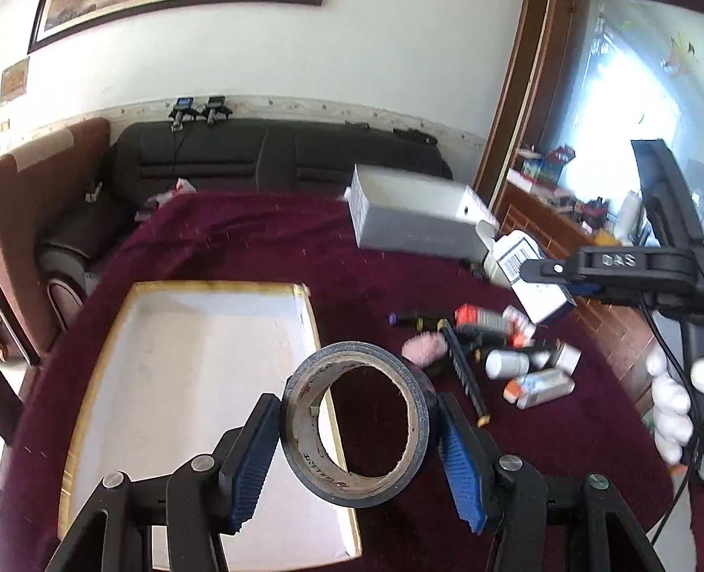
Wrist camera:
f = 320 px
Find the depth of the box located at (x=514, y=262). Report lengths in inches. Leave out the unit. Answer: 10.0
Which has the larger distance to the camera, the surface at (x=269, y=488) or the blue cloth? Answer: No blue cloth in view
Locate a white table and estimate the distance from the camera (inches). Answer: Not in this picture
